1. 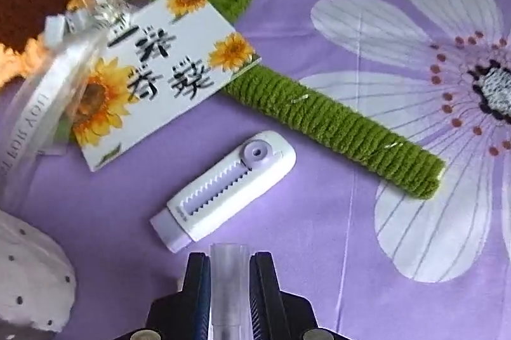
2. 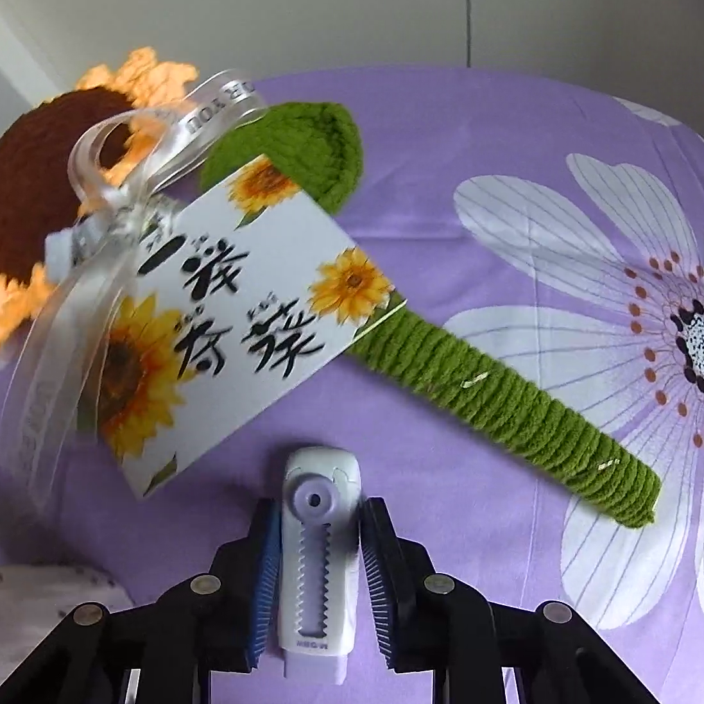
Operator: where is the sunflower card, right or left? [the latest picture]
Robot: Left.
